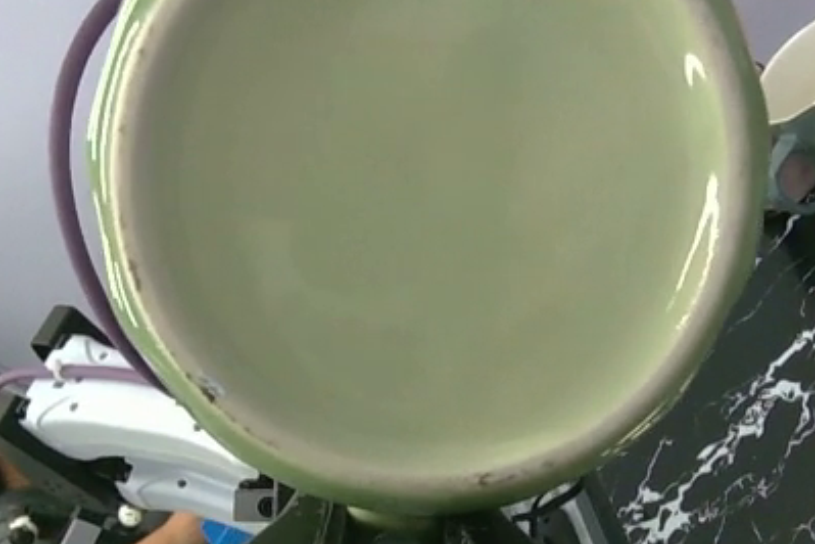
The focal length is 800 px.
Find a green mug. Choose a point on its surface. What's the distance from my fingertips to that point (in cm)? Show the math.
Where the fingertips would meet: pixel (394, 463), depth: about 14.9 cm
Green mug: pixel (429, 136), depth: about 8.3 cm
Forward = object depth - fingertip depth = 8.3 - 14.9 = -6.6 cm
Right of the fingertips: about 0.4 cm
Down from the fingertips: about -4.2 cm
Straight-line distance = sqrt(forward^2 + right^2 + down^2) = sqrt((-6.6)^2 + 0.4^2 + (-4.2)^2) = 7.8 cm
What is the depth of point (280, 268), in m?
0.087
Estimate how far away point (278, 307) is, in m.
0.087
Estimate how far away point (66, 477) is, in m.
0.491
